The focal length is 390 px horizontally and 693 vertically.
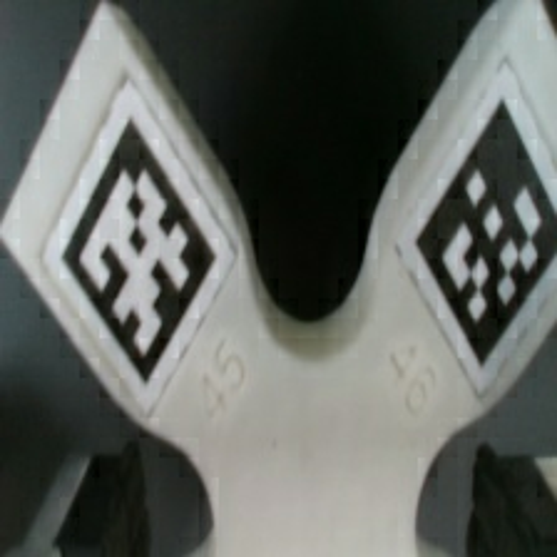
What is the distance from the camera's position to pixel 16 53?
0.336 ft

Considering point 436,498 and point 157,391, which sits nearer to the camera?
point 157,391

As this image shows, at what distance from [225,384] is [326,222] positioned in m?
0.047

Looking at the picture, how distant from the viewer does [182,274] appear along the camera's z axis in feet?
0.234

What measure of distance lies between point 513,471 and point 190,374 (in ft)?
0.201

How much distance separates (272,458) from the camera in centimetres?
7.7

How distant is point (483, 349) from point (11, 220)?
0.086 meters

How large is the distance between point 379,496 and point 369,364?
1.6 centimetres

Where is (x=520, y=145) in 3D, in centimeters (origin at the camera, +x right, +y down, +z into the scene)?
(4.1, -1.2, 6.7)

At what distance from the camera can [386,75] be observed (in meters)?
0.104

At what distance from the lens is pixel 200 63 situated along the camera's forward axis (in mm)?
103

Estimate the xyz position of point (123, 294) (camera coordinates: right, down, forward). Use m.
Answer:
(-0.029, 0.002, 0.072)

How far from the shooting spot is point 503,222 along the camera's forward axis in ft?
0.228

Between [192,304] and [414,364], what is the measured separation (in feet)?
0.137

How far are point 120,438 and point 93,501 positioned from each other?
0.051 m

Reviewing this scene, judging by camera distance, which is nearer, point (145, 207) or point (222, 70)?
point (145, 207)

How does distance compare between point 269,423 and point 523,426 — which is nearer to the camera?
point 269,423

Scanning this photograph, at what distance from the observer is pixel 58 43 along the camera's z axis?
0.102 m

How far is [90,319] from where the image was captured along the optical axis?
2.84 inches

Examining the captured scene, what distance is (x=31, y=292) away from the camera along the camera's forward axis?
112 mm

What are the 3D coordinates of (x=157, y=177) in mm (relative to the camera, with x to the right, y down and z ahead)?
(-22, -10, 69)
